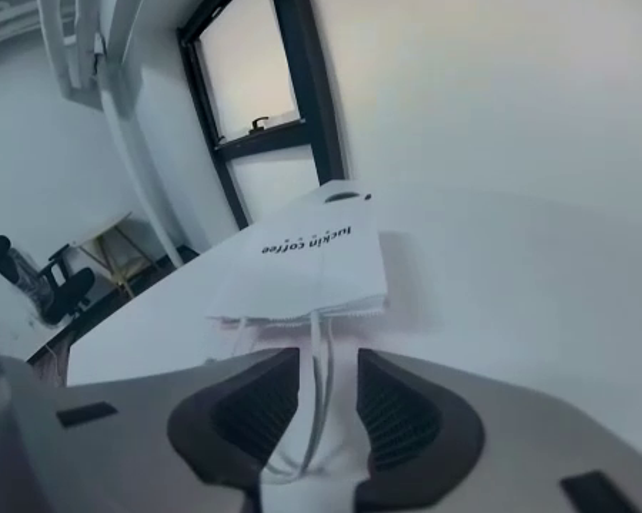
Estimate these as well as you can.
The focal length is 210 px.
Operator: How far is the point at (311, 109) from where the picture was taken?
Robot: Approx. 0.666 m.
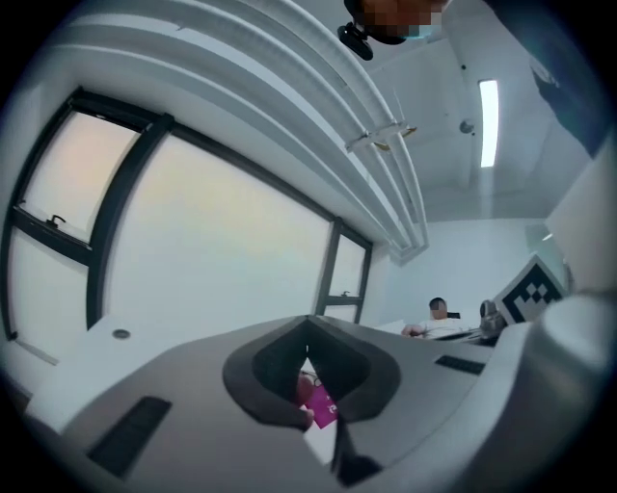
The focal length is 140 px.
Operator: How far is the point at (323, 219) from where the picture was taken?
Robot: Approx. 1.453 m.
